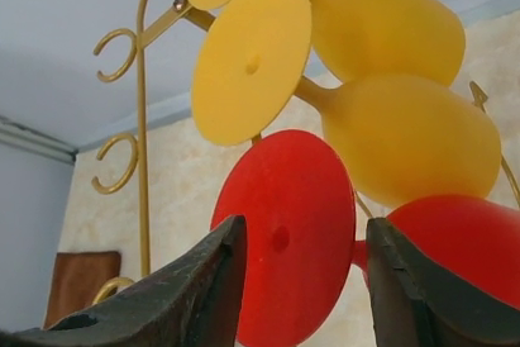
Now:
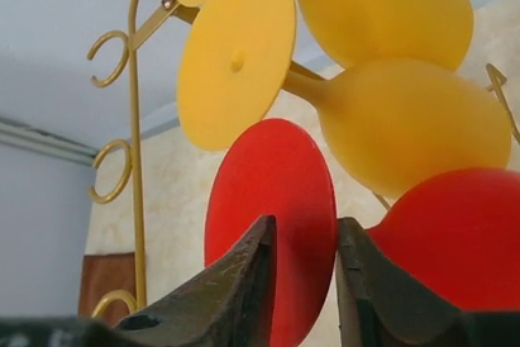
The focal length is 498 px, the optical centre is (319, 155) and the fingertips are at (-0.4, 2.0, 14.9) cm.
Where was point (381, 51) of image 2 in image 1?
[382, 66]
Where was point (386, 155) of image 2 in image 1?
[383, 160]
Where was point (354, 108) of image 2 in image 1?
[356, 117]
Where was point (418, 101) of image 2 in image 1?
[415, 111]
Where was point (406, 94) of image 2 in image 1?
[404, 104]
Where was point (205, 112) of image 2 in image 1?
[220, 110]
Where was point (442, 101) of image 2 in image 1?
[436, 113]
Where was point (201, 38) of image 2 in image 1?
[218, 40]
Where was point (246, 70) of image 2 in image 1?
[260, 73]
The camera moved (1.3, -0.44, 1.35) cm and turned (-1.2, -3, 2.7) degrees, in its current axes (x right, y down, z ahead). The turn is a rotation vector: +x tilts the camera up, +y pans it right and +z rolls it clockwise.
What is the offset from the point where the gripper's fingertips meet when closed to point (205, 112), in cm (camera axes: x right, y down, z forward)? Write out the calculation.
Match in image 1: (220, 110)
Lens distortion: small
Without the rotation = (220, 110) rotated by (1.2, 3, -2.7) degrees = (244, 104)
Disparity in x = 244 - 205 = 39 px
Pixels from centre = 244 - 319 = -75 px
Depth = (focal length * move right - pixels from centre * move ahead) / disparity = (498 * 1.3 - (-75) * 1.35) / 39 = (647.4 - (-101.25)) / 39 = 748.65 / 39 = 19.2 cm
Right of the camera = (x - centre x) * depth / focal length = (205 - 319) * 19.2 / 498 = -4.4 cm
Down from the camera = (y - centre y) * depth / focal length = (112 - 155) * 19.2 / 498 = -1.7 cm
From the fingertips = (right, down, depth) - fingertips = (-4.4, -1.7, 19.2) - (-0.4, 2.0, 14.9) = (-4.0, -3.7, 4.3) cm
If I closed now, would that point be between the fingertips? no
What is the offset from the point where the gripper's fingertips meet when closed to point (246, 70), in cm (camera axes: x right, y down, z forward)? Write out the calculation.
Match in image 1: (260, 73)
Lens distortion: small
Without the rotation = (260, 73) rotated by (1.2, 3, -2.7) degrees = (282, 65)
Disparity in x = 282 - 246 = 36 px
Pixels from centre = 282 - 319 = -37 px
Depth = (focal length * move right - pixels from centre * move ahead) / disparity = (498 * 1.3 - (-37) * 1.35) / 36 = (647.4 - (-49.95)) / 36 = 697.35 / 36 = 19.4 cm
Right of the camera = (x - centre x) * depth / focal length = (246 - 319) * 19.4 / 498 = -2.8 cm
Down from the camera = (y - centre y) * depth / focal length = (70 - 155) * 19.4 / 498 = -3.3 cm
From the fingertips = (right, down, depth) - fingertips = (-2.8, -3.3, 19.4) - (-0.4, 2.0, 14.9) = (-2.4, -5.3, 4.5) cm
If I closed now, would that point be between the fingertips? no
